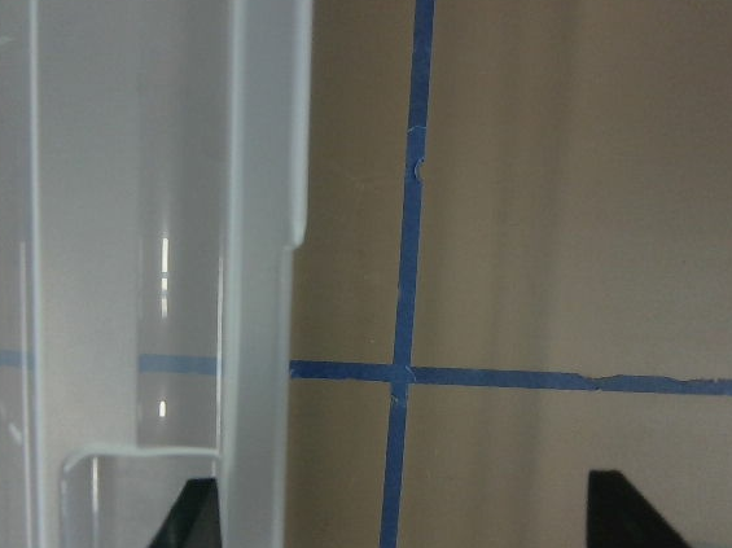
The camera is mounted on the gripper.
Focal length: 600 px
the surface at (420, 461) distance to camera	34.7 cm
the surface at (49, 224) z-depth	31.5 cm
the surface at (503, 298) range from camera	33.7 cm
